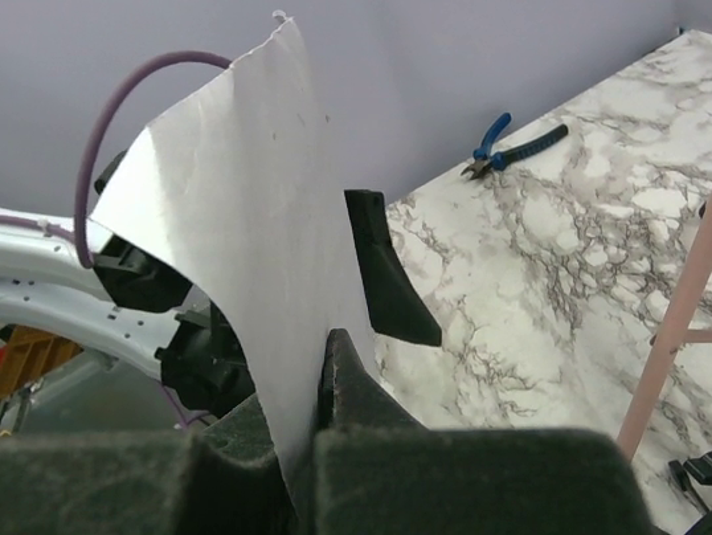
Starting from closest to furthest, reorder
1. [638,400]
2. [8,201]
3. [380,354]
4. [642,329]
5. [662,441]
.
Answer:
1. [638,400]
2. [662,441]
3. [642,329]
4. [380,354]
5. [8,201]

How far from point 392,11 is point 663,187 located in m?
0.400

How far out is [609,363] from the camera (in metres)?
0.466

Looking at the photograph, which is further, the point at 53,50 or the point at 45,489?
the point at 53,50

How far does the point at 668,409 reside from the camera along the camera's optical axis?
41.6 centimetres

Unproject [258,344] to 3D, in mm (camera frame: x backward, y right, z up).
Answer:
(-84, -16, -13)

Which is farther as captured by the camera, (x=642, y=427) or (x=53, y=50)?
(x=53, y=50)

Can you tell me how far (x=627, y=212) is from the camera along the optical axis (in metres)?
0.575

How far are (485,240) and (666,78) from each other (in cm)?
34.4

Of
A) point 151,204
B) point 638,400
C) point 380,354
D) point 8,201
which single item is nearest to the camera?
point 151,204

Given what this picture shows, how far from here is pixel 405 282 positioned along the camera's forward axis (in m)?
0.352

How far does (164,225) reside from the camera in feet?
0.216

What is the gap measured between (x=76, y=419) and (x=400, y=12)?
0.767 m

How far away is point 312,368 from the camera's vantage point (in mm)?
106

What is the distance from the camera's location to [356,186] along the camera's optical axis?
2.654ft

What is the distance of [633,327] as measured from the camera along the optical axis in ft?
1.572

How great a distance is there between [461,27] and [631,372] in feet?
1.673

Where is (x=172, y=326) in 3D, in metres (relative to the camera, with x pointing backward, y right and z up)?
(-0.540, -0.192, -0.062)

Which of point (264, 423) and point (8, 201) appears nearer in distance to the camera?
point (264, 423)

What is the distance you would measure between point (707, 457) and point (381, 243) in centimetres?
22.1

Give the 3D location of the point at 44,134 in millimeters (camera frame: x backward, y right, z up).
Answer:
(-661, -403, 172)

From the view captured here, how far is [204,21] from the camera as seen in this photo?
2.093 ft
